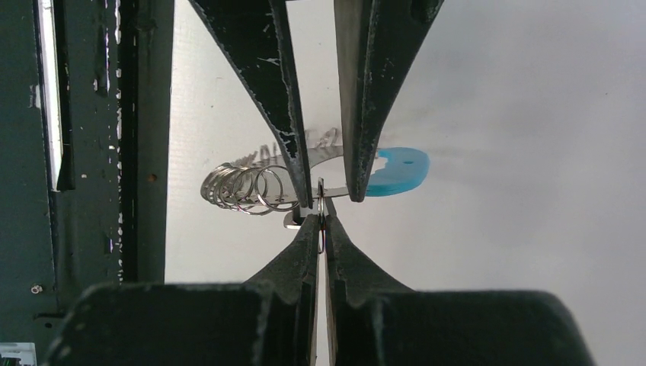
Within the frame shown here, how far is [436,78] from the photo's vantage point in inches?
11.88

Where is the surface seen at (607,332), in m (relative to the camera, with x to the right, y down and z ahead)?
(0.367, 0.194, 0.423)

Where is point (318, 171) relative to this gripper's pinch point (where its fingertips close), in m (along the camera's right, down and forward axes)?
(-0.005, -0.028, 0.171)

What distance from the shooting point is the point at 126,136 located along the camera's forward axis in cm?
29.3

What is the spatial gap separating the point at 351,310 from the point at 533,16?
0.35m

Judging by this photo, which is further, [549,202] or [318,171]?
[549,202]

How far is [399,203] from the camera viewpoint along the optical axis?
1.111 feet

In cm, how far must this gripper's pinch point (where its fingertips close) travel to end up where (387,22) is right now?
9.3

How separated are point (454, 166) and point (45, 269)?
0.42 meters

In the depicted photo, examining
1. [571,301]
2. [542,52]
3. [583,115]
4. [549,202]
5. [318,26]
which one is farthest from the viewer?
[571,301]

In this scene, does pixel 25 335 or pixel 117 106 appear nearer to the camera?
pixel 117 106

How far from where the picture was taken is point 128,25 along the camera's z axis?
267mm

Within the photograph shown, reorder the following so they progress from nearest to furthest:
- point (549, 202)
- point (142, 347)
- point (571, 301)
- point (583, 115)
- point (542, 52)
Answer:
point (142, 347)
point (542, 52)
point (583, 115)
point (549, 202)
point (571, 301)

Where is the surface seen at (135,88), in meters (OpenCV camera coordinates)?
(-0.168, -0.083, 0.285)

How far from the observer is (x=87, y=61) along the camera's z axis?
268 mm

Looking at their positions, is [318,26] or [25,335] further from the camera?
[25,335]

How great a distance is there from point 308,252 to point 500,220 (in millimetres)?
325

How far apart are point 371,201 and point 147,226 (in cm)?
22.8

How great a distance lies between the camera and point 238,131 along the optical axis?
299mm

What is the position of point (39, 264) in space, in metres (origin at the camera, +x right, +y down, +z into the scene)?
(-0.279, 0.079, 0.315)

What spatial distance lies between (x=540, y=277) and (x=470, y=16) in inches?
12.06

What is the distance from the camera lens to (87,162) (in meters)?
0.29

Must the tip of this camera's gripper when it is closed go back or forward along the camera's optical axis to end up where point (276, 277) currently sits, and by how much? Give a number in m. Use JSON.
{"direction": "back", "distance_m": 0.070}

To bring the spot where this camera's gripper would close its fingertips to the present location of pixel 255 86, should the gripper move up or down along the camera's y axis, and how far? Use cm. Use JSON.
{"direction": "up", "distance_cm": 4.3}

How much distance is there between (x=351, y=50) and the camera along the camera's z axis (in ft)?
0.30

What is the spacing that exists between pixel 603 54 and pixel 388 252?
0.930ft

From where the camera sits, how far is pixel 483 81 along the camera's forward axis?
0.31 meters
